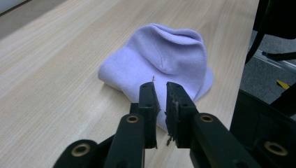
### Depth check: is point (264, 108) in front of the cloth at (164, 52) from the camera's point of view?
No

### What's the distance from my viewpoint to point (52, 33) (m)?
0.173 meters, roughly.

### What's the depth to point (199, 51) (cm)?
Depth: 13.2 centimeters.

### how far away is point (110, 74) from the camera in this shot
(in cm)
12.4 centimeters or so.

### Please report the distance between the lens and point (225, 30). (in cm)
Roughly 22.5 centimeters.

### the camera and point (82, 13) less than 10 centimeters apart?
No

